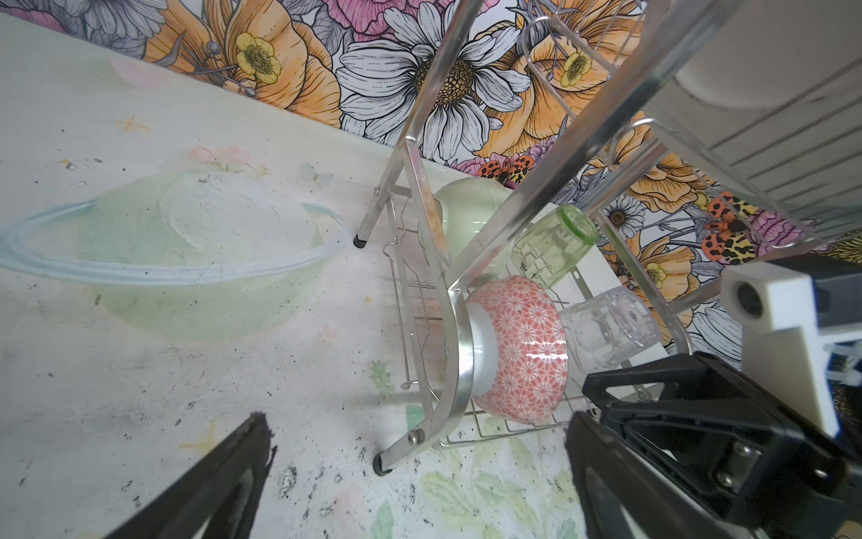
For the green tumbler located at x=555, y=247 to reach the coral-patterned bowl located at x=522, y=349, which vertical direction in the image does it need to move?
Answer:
down
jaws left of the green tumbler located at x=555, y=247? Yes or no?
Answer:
yes
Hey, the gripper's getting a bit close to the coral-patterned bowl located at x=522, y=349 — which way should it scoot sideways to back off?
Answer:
left
